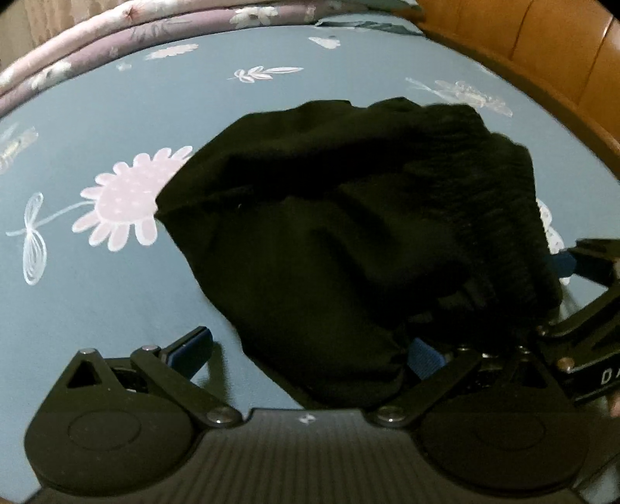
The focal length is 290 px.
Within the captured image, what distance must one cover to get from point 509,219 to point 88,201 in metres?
0.318

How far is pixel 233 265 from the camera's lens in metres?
0.125

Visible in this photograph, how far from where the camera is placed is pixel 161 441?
0.046m

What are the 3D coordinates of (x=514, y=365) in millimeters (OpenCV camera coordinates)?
(68, 34, 74)

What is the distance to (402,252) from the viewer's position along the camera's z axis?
0.110 metres

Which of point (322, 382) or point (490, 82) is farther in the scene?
point (490, 82)

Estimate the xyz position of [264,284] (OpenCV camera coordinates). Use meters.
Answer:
(-0.019, 0.009, 0.121)

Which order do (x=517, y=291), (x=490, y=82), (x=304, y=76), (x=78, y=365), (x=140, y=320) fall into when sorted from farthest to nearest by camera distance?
1. (x=490, y=82)
2. (x=304, y=76)
3. (x=140, y=320)
4. (x=517, y=291)
5. (x=78, y=365)

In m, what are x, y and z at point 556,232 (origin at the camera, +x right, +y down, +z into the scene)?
(0.265, -0.031, 0.223)

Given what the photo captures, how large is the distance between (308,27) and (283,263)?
0.913 meters

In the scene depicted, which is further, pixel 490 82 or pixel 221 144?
pixel 490 82

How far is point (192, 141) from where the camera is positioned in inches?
10.45

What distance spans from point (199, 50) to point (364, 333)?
710 mm

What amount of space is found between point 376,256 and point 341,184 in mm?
35

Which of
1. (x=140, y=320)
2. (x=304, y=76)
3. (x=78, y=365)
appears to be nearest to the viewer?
(x=78, y=365)

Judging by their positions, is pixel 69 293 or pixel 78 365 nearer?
pixel 78 365

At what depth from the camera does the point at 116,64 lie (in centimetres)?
52.8

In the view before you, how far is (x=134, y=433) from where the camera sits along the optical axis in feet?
0.151

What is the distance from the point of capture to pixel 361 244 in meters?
0.117

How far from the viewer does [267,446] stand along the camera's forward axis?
5.0 centimetres

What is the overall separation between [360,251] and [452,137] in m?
0.066

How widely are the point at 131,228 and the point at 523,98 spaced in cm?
82.8

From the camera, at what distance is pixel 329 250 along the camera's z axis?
0.394 feet
